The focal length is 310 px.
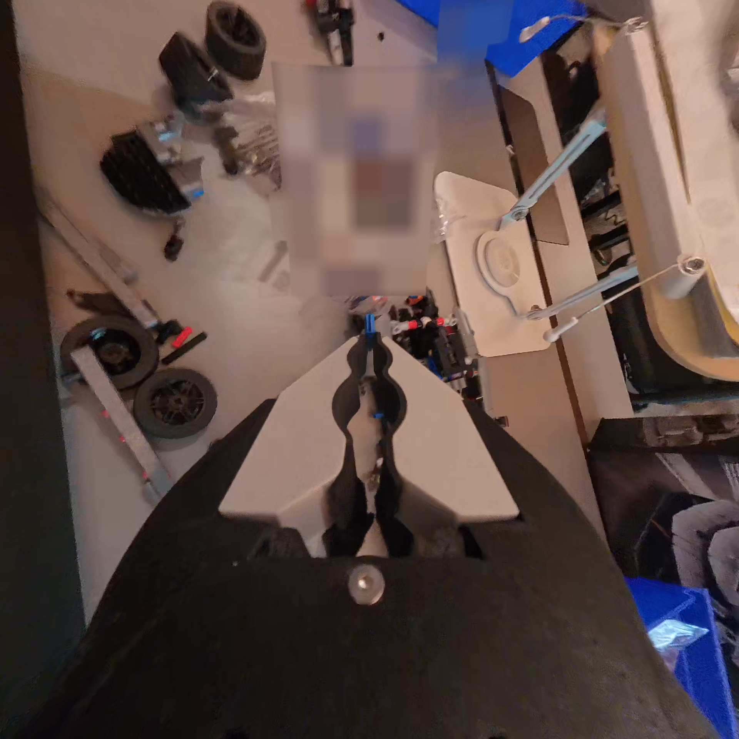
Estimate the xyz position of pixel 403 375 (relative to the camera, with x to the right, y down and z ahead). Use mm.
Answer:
(11, 2, 105)

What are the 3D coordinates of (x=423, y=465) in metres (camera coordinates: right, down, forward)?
(0.013, 0.023, 0.074)

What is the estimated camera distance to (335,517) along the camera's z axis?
2.91 inches

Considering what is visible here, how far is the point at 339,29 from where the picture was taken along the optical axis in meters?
0.30

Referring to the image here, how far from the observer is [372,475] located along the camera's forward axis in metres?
0.26

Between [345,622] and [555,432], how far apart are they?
0.42 metres

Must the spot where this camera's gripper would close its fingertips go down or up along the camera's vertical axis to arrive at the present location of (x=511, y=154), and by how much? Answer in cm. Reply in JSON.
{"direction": "up", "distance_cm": 30.9}

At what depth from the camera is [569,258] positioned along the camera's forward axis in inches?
19.43

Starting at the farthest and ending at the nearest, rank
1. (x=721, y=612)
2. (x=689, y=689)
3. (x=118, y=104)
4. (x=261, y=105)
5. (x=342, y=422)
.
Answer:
1. (x=721, y=612)
2. (x=689, y=689)
3. (x=261, y=105)
4. (x=118, y=104)
5. (x=342, y=422)

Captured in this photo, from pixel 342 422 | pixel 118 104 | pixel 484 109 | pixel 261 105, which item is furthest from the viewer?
pixel 484 109

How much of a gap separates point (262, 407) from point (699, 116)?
1.090 ft

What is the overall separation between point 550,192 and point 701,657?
59.2 centimetres

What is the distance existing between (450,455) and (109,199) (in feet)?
0.85

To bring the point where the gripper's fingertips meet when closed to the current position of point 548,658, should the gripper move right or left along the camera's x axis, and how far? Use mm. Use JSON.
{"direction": "right", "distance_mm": 24}

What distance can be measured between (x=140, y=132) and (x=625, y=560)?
0.65 m

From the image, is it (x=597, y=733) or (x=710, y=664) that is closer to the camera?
(x=597, y=733)

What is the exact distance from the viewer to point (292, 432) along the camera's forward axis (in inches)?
3.26

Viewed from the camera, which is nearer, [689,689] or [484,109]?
[689,689]

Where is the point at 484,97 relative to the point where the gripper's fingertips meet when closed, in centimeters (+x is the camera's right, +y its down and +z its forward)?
(16.6, -37.9, 29.6)

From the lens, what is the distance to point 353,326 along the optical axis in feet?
0.90

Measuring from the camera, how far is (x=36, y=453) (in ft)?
0.49

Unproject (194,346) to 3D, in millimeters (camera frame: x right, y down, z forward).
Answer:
(-117, -15, 208)

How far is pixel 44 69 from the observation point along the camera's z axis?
19.2 centimetres

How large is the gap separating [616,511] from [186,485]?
51.0cm

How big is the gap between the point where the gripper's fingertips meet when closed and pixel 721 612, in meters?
0.48

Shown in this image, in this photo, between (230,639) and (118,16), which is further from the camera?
(118,16)

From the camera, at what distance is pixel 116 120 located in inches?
8.18
